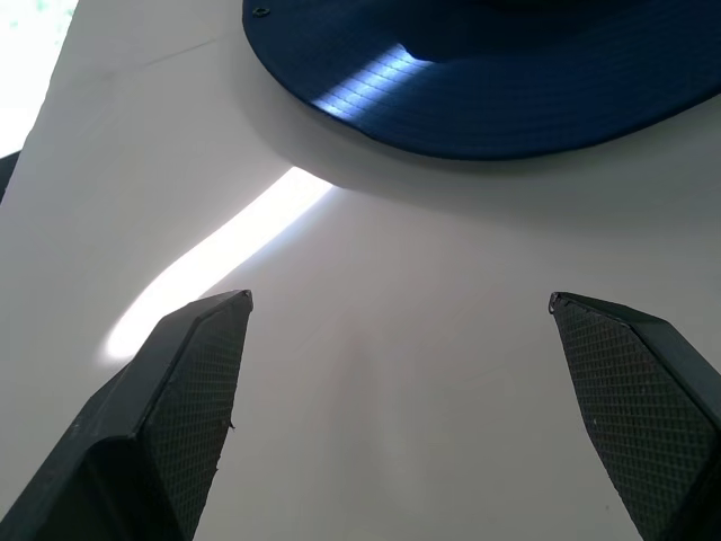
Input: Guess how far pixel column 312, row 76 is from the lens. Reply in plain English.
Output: Pixel column 312, row 76 sits about 0.180 meters away.
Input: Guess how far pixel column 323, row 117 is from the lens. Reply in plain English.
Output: Pixel column 323, row 117 sits about 0.194 meters away.
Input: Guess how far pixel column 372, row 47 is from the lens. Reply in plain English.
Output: Pixel column 372, row 47 sits about 0.180 meters away.
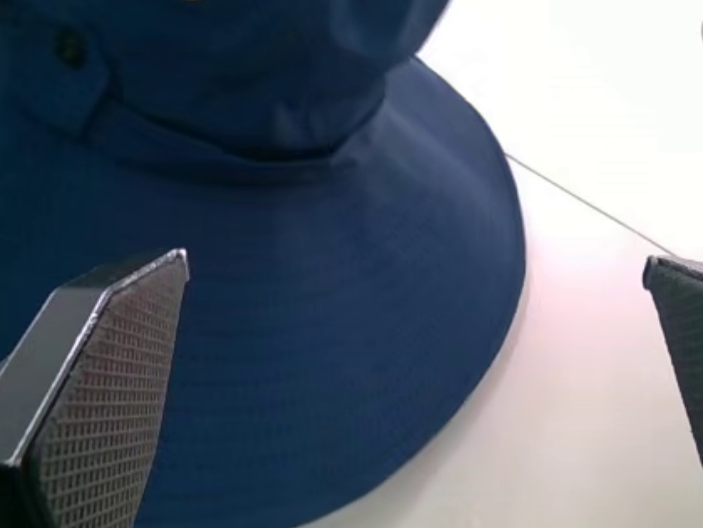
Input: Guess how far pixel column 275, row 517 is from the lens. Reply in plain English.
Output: Pixel column 275, row 517 sits about 0.174 meters away.
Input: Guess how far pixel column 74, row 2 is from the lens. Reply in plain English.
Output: Pixel column 74, row 2 sits about 0.141 meters away.
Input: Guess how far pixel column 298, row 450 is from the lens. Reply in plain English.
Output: Pixel column 298, row 450 sits about 0.180 meters away.
